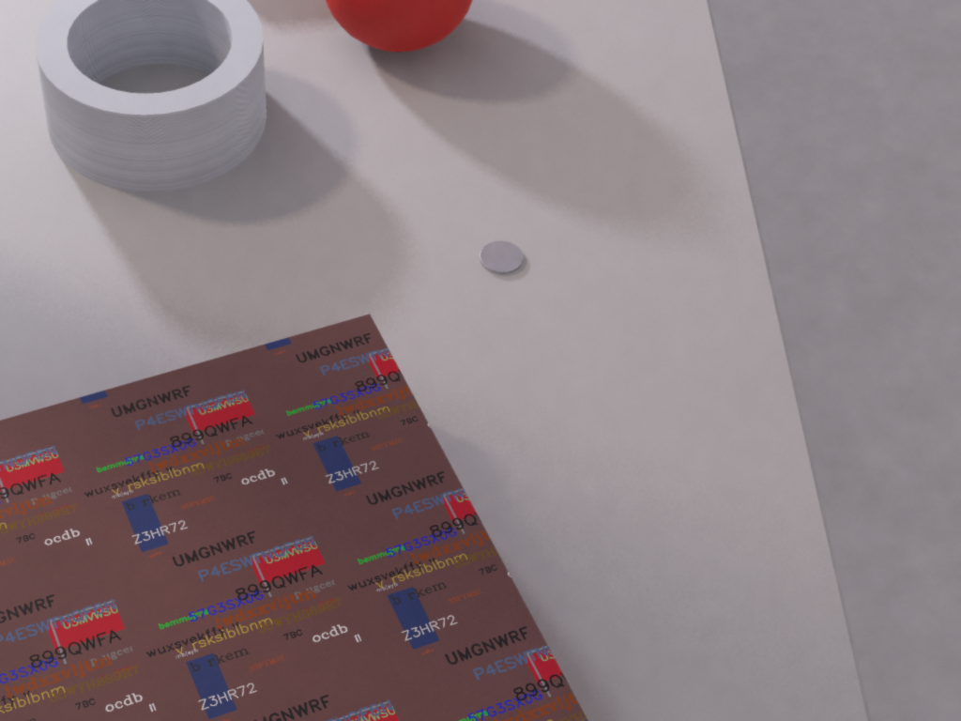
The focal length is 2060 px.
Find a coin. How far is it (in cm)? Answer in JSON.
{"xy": [501, 257], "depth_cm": 93.3}
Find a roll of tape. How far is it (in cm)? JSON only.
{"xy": [152, 124], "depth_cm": 92.2}
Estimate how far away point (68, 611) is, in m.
0.735
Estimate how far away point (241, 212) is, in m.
0.947
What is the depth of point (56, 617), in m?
0.733
